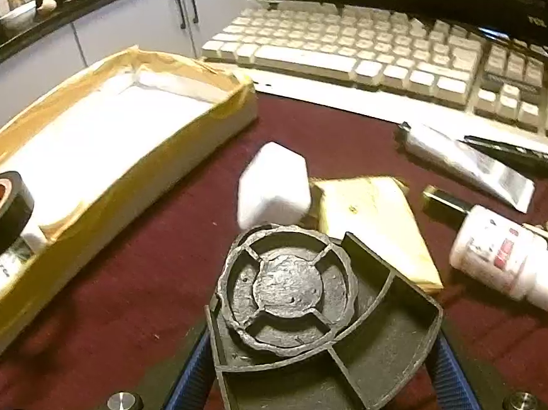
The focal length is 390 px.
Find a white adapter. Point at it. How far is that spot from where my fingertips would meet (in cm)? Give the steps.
Where the fingertips would meet: at (320, 334), depth ≈ 12.9 cm
White adapter: at (273, 183), depth ≈ 19.8 cm
Forward = object depth − fingertip depth = 19.8 − 12.9 = 6.9 cm
Right of the fingertips ≈ -2.4 cm
Down from the fingertips ≈ -5.9 cm
Distance = √(forward² + right² + down²) = √(6.9² + (-2.4)² + (-5.9)²) = 9.4 cm
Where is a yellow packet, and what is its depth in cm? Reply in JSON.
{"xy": [372, 217], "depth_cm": 19.7}
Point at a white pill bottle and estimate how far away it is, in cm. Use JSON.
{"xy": [511, 257], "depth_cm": 16.9}
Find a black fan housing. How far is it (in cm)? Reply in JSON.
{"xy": [321, 331], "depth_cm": 10.3}
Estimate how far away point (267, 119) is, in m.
0.315
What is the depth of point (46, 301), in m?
0.192
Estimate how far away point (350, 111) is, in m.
0.315
